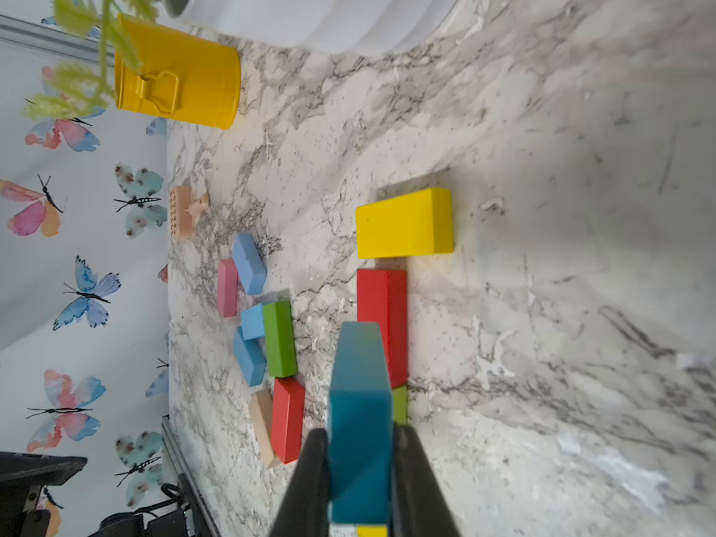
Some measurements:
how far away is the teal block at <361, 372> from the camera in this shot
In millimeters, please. 101 mm from the camera.
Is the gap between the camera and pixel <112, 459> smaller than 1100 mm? yes
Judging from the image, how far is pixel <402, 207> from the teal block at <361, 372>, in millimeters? That's roughly 103 mm.
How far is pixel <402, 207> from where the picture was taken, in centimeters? Estimated at 18.3 cm.
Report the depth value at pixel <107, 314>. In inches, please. About 30.0 in from the camera.
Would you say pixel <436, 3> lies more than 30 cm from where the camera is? no
